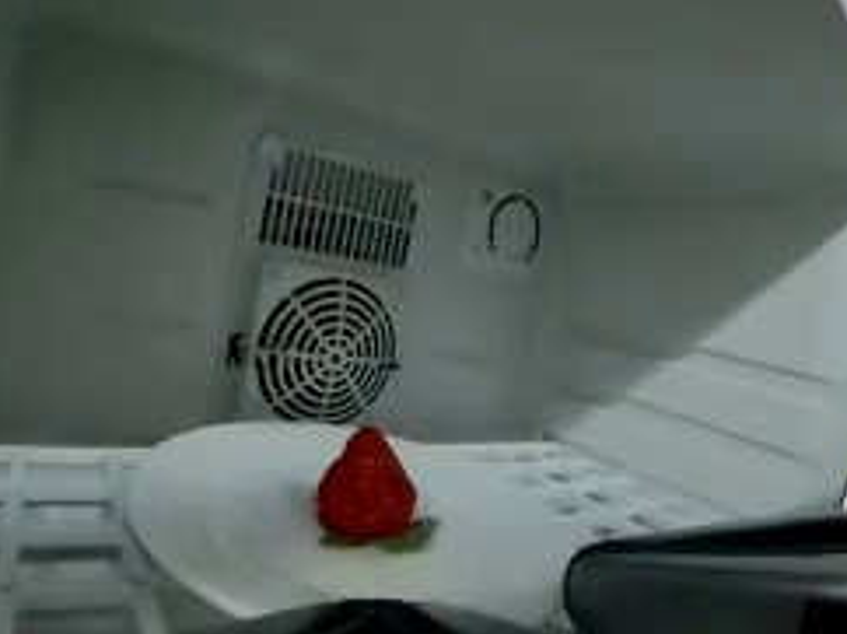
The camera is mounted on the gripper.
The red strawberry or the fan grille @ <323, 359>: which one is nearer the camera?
red strawberry
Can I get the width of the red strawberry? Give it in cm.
3.0
